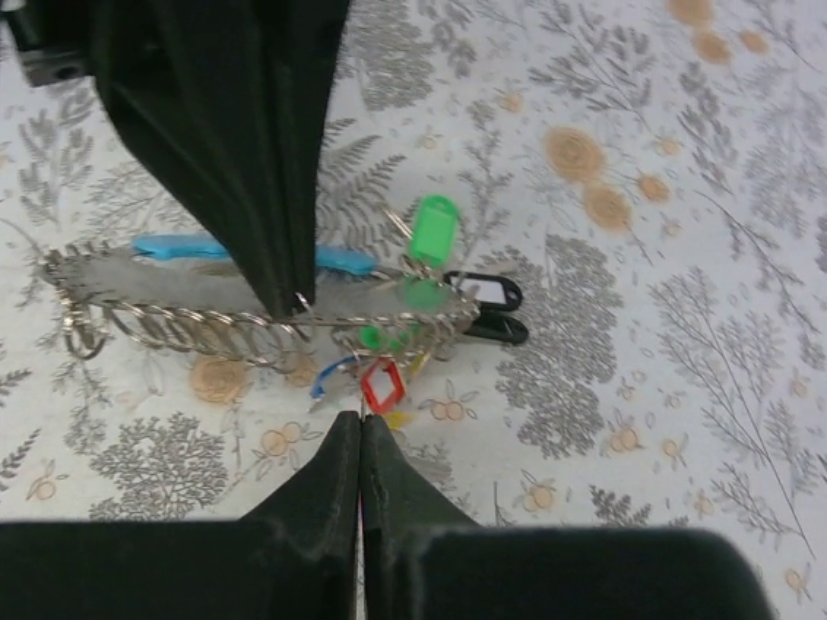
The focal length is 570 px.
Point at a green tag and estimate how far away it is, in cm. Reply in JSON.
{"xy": [436, 225], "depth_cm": 31.6}
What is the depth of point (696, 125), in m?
0.379
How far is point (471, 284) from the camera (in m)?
0.309
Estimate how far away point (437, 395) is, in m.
0.291
